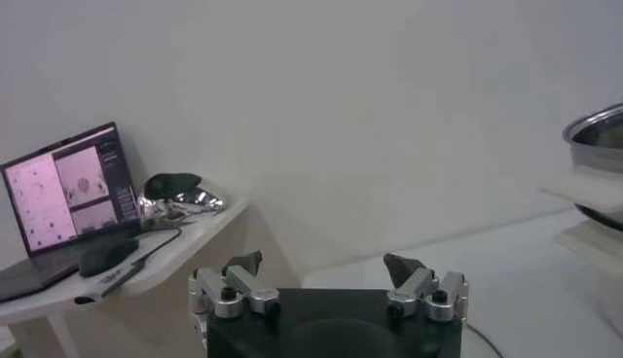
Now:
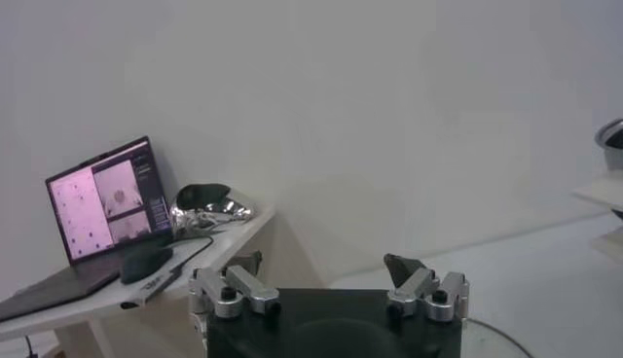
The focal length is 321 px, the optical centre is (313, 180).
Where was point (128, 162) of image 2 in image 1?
[92, 149]
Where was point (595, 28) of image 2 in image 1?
[566, 28]
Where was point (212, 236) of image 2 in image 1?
[181, 228]
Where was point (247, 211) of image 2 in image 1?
[219, 202]
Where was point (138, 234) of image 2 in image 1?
[104, 225]
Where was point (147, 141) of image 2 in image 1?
[114, 127]
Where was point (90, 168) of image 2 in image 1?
[50, 154]
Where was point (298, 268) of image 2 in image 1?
[271, 261]
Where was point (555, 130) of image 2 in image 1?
[526, 127]
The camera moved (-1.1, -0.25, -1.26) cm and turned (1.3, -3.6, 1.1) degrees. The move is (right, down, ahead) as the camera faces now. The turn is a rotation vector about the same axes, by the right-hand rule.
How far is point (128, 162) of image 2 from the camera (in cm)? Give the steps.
Match in image 1: (92, 149)
Lens distortion: small
Without the rotation = (92, 149) rotated by (-1.3, 3.6, -1.1) degrees = (120, 161)
Parallax in x = 120 - 128 = -8 px, too small to triangulate
Depth ≈ 79.2 cm
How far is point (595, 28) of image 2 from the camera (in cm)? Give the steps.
Match in image 1: (566, 28)
Lens distortion: small
Without the rotation = (566, 28) rotated by (-1.3, 3.6, -1.1) degrees = (594, 24)
Parallax in y = 24 - 28 = -4 px, too small to triangulate
Depth ≈ 54.3 cm
